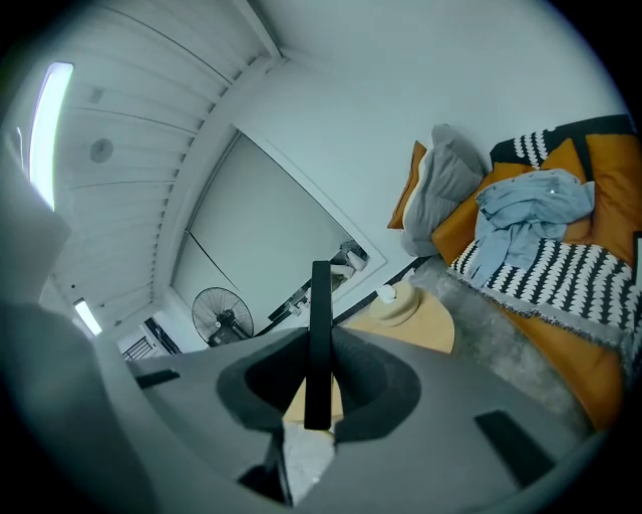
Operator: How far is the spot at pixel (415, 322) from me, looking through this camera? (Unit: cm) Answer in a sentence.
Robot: In camera coordinates, the spot at pixel (415, 322) has a depth of 47.9 cm.
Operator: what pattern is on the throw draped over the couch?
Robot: Black and white zigzag-like rows
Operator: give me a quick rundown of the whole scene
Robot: It's a tilted fisheye view of a room with white walls, a white panelled ceiling and bright strip lights. An orange-brown couch on the right has cushions, a patterned throw and a crumpled light blue cloth on it, with a round light wood surface nearby. A black fan stands in the background near a large framed panel on the wall, and the grey gripper fills the bottom of the view.
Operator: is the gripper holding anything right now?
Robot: No, the gripper doesn't appear to be holding anything.
